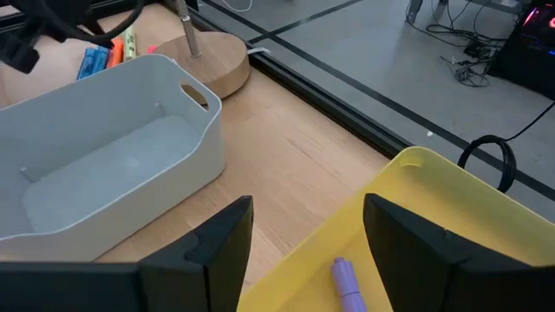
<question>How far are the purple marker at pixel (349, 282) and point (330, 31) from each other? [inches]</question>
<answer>They're about 93.1 inches apart.</answer>
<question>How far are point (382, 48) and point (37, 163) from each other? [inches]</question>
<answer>They're about 88.1 inches apart.</answer>
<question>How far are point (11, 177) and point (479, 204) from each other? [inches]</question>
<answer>They're about 16.2 inches apart.</answer>
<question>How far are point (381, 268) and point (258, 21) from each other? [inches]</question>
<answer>They're about 102.3 inches apart.</answer>
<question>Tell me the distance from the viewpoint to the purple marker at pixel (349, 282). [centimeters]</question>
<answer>The camera is 20.9 centimeters from the purple marker at pixel (349, 282).</answer>
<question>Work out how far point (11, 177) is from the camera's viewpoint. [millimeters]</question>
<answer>Roughly 263 millimeters.</answer>
